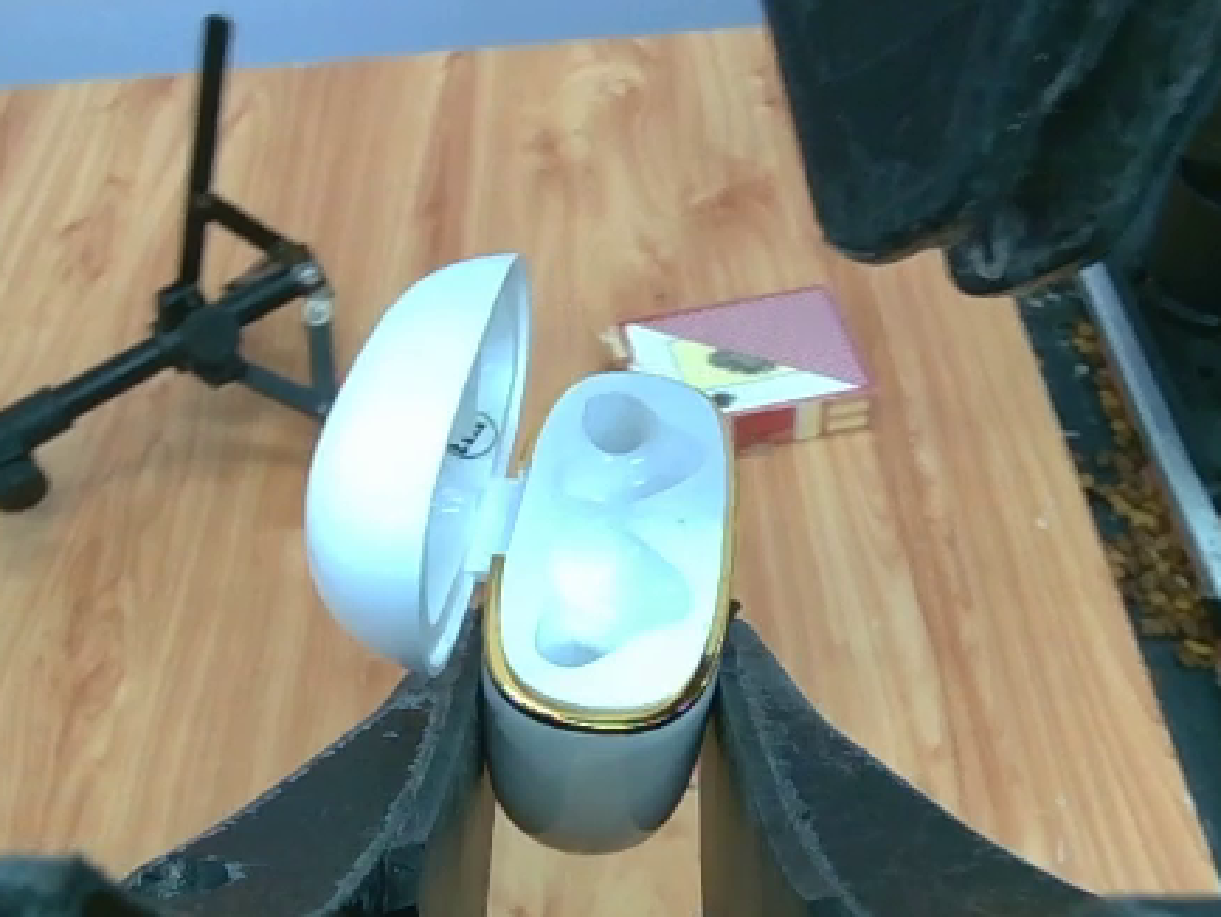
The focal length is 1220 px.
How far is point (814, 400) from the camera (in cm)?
46.9
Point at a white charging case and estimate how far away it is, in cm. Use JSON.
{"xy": [589, 538], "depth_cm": 12.0}
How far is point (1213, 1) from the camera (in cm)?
7.6
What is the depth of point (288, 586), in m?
0.452
